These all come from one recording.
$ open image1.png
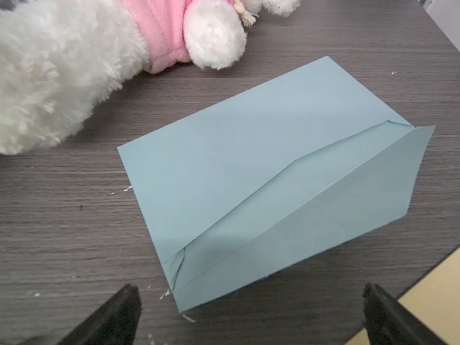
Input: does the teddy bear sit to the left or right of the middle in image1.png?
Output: Left
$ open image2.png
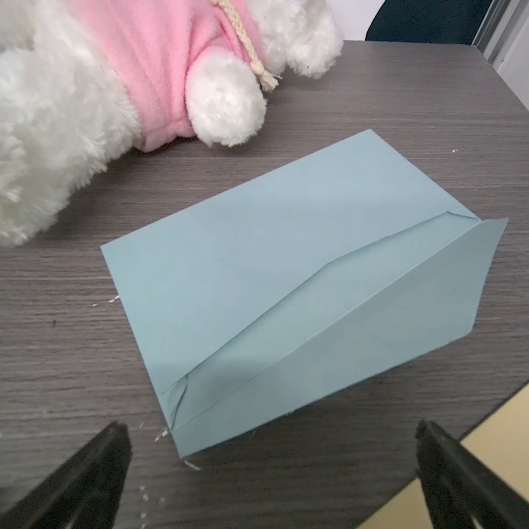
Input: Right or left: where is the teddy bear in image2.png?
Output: Left
